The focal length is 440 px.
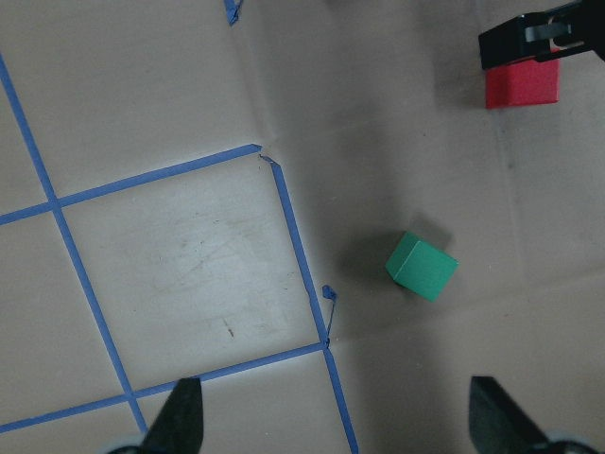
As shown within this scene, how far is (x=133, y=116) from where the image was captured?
45.1 cm

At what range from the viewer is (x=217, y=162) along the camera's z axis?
462mm

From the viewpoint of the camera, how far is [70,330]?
0.50 meters

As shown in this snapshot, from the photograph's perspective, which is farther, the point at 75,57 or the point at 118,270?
the point at 118,270

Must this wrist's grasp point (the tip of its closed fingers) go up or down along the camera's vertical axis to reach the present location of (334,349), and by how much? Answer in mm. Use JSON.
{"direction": "down", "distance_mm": 83}

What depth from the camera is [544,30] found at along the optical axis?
0.30 m

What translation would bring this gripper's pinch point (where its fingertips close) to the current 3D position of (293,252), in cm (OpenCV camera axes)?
(-2.5, -3.2, 32.4)

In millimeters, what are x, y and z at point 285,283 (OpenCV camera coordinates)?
(-21, 61, 492)

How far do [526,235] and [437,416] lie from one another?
24.0cm

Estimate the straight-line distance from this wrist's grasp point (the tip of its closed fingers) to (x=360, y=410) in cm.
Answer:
40.4

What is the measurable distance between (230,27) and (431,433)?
51.5cm

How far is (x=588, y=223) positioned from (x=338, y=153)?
28.9cm

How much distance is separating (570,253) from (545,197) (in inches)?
2.90

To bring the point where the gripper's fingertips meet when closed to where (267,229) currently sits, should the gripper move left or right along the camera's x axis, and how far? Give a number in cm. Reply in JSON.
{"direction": "left", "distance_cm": 5.3}

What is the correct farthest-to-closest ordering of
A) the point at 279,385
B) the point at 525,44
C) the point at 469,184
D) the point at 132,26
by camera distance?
the point at 279,385 → the point at 469,184 → the point at 132,26 → the point at 525,44

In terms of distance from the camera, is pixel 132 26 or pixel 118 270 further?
pixel 118 270

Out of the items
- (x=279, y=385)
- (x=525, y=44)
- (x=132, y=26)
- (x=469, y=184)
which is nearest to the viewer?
(x=525, y=44)

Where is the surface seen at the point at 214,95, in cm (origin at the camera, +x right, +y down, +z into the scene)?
(-9.3, -13.7, 44.8)

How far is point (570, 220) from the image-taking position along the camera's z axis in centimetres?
48.4

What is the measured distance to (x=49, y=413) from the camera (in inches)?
20.41

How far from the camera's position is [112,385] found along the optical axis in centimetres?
51.2

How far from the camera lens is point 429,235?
1.587 ft

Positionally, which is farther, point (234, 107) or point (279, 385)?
point (279, 385)

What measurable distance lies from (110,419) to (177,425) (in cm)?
48.0

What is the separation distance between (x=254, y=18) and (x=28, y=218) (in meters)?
0.32

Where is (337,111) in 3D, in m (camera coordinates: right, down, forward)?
(0.034, -0.122, 0.454)

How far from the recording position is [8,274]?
482 mm
